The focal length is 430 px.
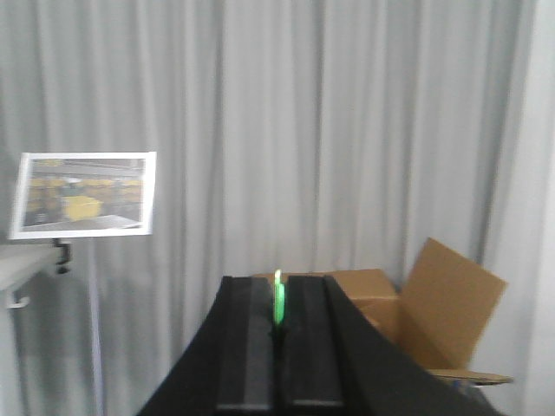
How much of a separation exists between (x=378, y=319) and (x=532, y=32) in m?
0.99

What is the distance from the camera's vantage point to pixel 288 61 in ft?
4.58

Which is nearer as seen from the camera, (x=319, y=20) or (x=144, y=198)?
(x=144, y=198)

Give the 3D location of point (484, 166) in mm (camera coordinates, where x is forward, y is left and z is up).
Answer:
(1392, -669, 92)

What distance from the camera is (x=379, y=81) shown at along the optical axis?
1.39 meters

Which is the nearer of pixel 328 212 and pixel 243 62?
pixel 243 62

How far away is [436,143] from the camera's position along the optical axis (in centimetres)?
138.2

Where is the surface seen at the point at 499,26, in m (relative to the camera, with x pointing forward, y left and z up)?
(1.319, -0.679, 0.518)

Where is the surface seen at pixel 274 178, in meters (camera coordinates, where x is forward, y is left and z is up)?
(1.492, 0.009, 0.056)

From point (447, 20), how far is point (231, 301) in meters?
1.45

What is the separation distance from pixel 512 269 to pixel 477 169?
36.3cm

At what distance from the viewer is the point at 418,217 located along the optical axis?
1.42 metres

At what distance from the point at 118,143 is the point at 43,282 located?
21.23 inches

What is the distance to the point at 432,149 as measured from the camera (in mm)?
1386

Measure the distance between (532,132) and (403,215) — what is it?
0.47 metres

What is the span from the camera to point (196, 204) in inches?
57.56

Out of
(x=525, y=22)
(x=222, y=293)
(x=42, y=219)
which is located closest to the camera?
(x=222, y=293)

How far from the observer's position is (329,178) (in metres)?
1.48

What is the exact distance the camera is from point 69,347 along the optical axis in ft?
4.89

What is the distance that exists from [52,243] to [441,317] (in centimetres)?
111.9

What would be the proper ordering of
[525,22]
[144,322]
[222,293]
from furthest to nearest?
1. [144,322]
2. [525,22]
3. [222,293]

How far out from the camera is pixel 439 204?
1416mm

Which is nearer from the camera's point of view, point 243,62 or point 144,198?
point 144,198
